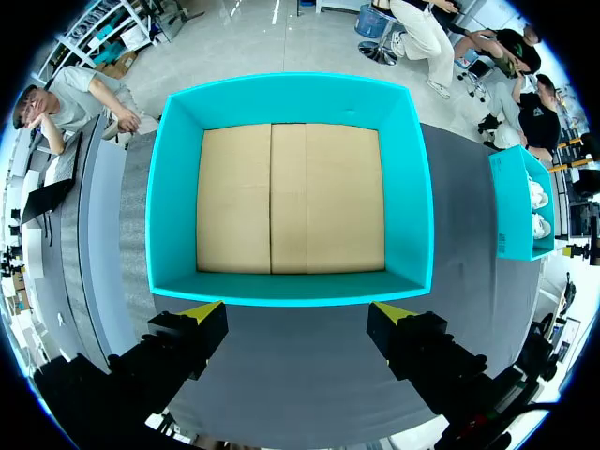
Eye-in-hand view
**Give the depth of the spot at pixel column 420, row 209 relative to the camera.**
Estimated at 0.228 metres.

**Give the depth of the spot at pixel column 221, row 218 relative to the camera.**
Estimated at 0.339 metres.

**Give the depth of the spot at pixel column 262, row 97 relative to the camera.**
Estimated at 0.259 metres.

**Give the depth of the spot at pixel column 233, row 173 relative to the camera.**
Estimated at 0.341 metres.

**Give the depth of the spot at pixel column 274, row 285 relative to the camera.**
Estimated at 0.267 metres.

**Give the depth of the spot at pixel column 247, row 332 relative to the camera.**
Estimated at 0.344 metres.

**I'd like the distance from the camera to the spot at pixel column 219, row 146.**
Somewhere near 0.341 metres.

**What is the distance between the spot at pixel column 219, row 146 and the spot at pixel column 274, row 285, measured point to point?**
Best guess: 0.278 metres.

